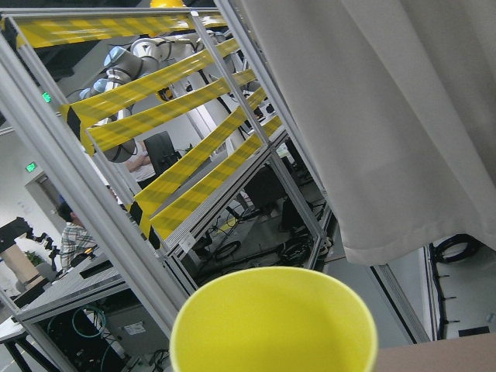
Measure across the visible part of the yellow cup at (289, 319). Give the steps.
Actual span ≈ 8.0 cm
Edges: (176, 319), (372, 319)
Span in the image = 372 − 176 = 196 px
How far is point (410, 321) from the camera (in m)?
1.045
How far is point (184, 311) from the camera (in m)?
0.155
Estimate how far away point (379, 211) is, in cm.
89.5
